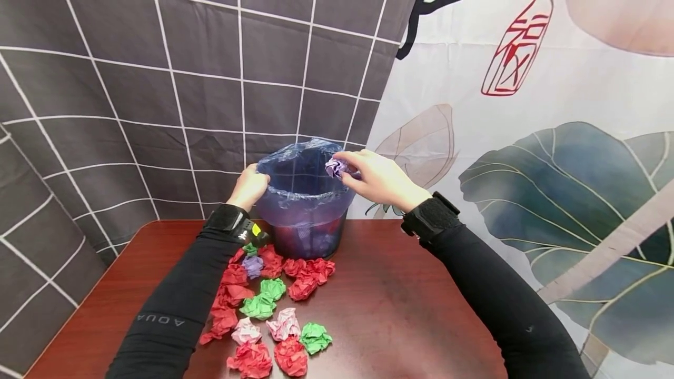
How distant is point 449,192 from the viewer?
2.522 ft

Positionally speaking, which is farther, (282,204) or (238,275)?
(238,275)

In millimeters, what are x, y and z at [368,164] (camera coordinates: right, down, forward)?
(57, -46, 405)

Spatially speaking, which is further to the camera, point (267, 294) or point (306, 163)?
point (306, 163)

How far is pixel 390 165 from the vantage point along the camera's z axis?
413mm

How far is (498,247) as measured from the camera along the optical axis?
74.4cm

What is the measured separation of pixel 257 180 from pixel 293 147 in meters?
0.196

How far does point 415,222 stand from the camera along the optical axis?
1.189 feet

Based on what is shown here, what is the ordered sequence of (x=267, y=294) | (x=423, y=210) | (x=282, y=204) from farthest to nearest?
(x=267, y=294), (x=282, y=204), (x=423, y=210)

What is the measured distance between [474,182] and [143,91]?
2.836 feet

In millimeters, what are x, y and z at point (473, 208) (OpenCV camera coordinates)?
(454, 69, 804)

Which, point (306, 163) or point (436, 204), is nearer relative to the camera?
point (436, 204)

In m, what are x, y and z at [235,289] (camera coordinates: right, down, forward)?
(-0.204, 0.231, 0.515)

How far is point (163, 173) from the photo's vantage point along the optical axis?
23.96 inches

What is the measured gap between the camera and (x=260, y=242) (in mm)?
442

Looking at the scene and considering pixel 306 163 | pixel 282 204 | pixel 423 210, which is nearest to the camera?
pixel 423 210

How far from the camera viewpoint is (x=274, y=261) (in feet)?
1.958

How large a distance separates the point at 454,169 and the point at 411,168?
0.140 m

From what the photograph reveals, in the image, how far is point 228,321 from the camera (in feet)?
1.542

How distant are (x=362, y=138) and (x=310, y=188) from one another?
0.691ft

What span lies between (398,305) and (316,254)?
0.228 m

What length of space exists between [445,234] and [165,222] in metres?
0.739

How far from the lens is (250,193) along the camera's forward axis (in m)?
0.444
